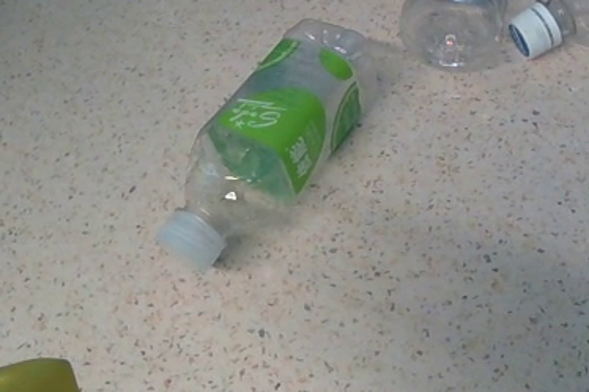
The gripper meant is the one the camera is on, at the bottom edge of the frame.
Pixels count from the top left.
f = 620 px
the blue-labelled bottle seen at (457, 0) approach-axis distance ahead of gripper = 12.0 inches
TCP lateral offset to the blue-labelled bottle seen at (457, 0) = 1.9 inches to the right
